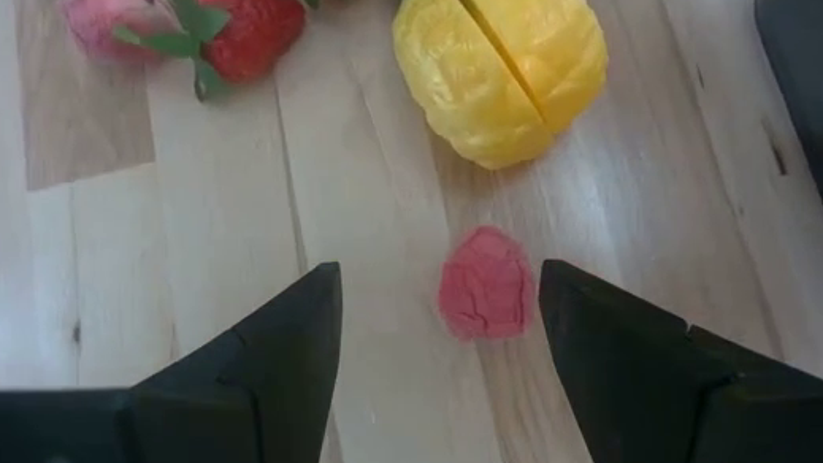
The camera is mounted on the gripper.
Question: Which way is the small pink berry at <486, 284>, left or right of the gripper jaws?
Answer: Right.

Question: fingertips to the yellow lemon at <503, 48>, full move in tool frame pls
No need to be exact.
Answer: Right 1 centimetre, then up 5 centimetres, then forward 2 centimetres.

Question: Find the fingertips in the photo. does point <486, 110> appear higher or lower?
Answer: Point <486, 110> is higher in the photo.

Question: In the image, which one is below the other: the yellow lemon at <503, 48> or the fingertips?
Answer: The fingertips appear below the yellow lemon at <503, 48> in the image.

